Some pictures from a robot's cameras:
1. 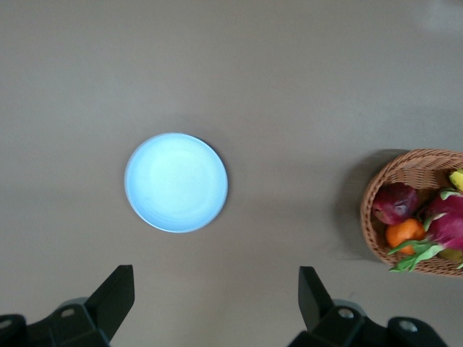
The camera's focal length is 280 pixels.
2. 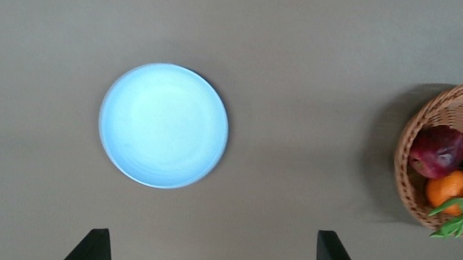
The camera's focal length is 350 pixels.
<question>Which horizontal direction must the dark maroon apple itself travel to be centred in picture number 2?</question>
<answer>left</answer>
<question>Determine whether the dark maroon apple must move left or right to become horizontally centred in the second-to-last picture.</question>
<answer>left</answer>
